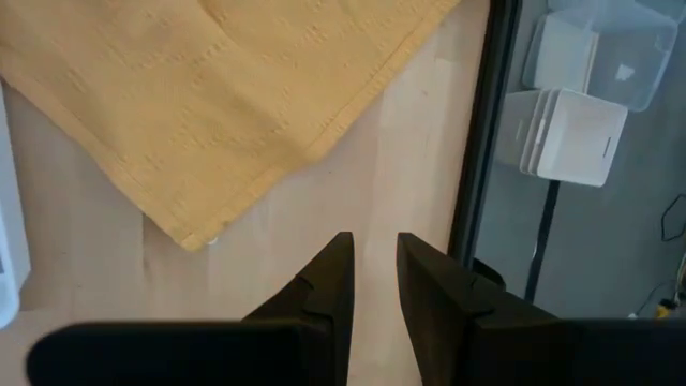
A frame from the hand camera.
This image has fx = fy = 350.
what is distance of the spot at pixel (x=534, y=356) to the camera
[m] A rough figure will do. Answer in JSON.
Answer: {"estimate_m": 0.04}
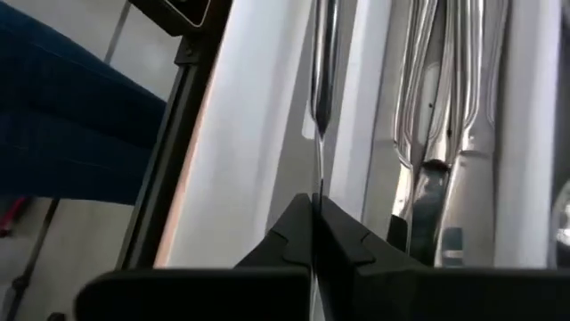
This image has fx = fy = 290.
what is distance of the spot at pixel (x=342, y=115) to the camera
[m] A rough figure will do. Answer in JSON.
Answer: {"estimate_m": 0.12}
